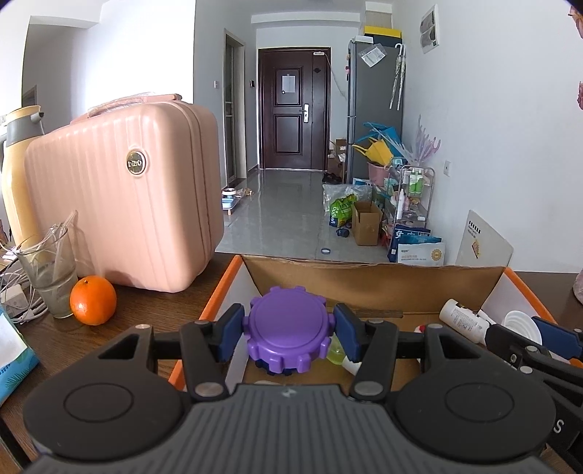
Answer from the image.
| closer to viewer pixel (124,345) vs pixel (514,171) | pixel (124,345) |
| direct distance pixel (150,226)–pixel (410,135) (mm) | 2453 |
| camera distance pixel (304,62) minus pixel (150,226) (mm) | 3379 |
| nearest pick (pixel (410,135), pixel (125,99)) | pixel (125,99) |
